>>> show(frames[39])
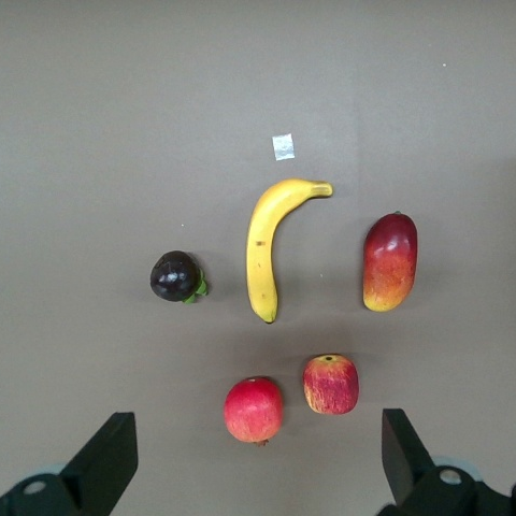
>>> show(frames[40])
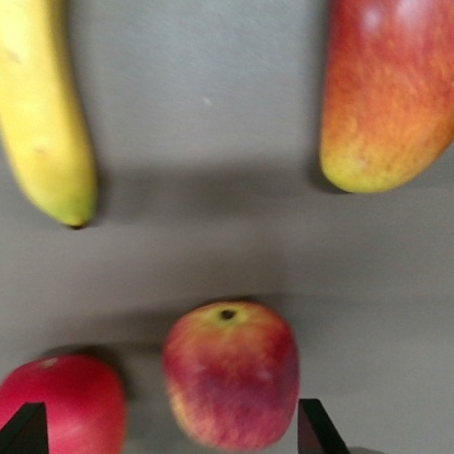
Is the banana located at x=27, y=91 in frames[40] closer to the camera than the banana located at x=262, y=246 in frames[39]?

yes

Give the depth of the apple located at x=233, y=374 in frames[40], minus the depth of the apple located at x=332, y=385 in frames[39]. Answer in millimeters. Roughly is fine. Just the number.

-307

